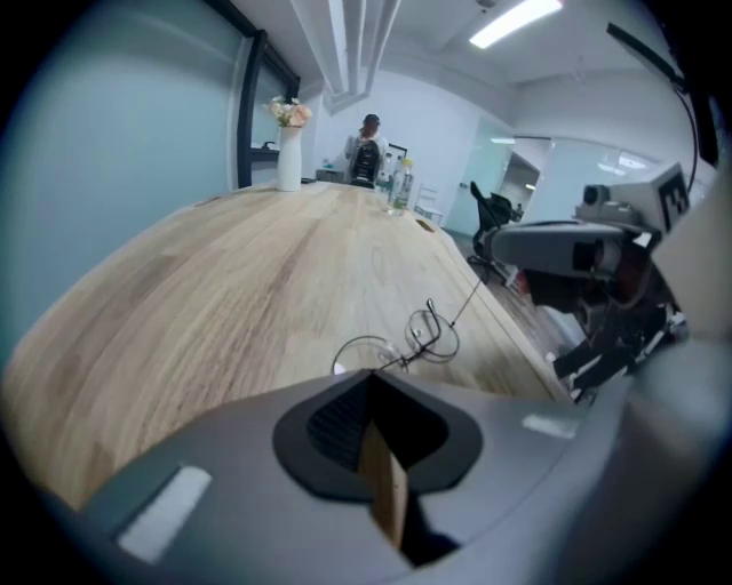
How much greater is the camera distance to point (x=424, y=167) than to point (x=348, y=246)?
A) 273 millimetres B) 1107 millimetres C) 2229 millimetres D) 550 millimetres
C
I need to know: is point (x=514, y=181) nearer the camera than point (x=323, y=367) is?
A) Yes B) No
B
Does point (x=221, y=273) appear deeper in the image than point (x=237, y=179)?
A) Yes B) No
B
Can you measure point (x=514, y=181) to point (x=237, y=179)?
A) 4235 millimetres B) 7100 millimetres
A
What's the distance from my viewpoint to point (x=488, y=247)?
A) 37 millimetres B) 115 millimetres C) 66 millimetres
B
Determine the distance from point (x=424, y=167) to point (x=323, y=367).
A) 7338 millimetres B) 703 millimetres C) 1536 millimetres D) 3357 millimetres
D
